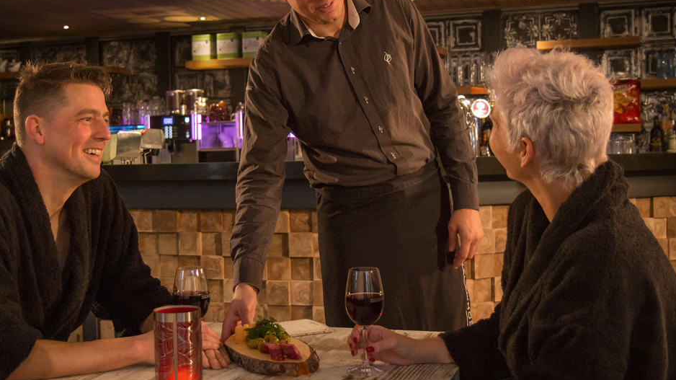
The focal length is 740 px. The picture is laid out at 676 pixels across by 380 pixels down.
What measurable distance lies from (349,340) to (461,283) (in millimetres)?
802

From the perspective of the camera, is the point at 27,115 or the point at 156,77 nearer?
the point at 27,115

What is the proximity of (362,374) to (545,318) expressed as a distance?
34cm

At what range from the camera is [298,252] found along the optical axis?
10.2ft

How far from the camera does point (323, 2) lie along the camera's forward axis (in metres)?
2.01

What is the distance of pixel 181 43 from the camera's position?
327 inches

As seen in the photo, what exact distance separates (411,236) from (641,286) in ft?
3.09

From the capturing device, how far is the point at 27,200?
1.57m

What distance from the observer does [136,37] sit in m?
8.41

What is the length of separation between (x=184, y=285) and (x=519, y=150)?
28.6 inches

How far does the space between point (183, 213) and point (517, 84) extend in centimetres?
212

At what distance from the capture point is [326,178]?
7.15 ft

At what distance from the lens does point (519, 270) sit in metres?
1.56

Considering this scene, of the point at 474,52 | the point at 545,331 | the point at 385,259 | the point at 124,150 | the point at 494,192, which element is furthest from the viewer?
the point at 474,52

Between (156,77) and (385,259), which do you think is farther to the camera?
(156,77)

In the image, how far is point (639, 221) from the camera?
1329 millimetres

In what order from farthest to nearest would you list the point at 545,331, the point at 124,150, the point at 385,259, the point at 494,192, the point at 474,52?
1. the point at 474,52
2. the point at 124,150
3. the point at 494,192
4. the point at 385,259
5. the point at 545,331

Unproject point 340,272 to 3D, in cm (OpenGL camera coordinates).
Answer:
(1, -24, -217)

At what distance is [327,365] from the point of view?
1.41 metres

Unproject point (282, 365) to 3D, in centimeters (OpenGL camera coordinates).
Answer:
(-10, -32, -134)

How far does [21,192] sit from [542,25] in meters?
6.67

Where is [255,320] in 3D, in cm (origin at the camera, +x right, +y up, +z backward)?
(-18, -28, -157)

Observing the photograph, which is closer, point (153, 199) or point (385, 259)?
point (385, 259)
